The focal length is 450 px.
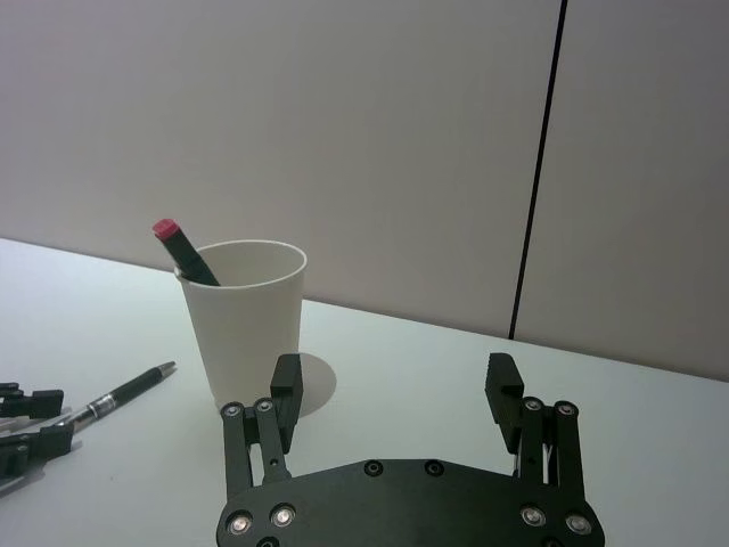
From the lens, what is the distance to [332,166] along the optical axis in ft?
1.45

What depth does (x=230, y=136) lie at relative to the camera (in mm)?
468

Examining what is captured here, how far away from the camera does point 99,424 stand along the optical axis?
320mm

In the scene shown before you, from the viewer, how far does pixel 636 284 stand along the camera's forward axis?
1.256 ft

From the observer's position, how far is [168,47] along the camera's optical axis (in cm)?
45.3

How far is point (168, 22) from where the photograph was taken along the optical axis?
441 mm

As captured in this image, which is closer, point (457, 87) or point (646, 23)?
point (646, 23)

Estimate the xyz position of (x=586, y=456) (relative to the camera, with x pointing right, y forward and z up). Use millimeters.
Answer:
(150, 304, -125)

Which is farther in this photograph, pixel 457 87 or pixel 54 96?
pixel 54 96

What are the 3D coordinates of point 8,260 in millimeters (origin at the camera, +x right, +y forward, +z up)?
(-476, 589, 17)

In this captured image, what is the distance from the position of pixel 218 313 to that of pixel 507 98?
280 mm

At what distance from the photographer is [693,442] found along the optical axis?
318 mm

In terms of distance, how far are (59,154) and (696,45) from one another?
67.1cm

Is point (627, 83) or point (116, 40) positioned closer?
point (627, 83)

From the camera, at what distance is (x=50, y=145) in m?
0.56

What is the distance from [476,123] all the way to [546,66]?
66mm

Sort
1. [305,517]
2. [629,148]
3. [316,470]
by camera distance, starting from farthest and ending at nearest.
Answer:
[629,148]
[316,470]
[305,517]

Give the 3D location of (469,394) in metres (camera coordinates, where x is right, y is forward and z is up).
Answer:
(0.083, 0.359, -0.098)

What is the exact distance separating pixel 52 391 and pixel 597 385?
1.401 feet

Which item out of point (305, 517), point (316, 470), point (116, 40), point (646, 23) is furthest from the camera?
point (116, 40)

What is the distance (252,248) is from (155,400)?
0.14 meters

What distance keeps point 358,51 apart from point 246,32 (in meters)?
0.11

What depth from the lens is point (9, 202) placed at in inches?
25.07
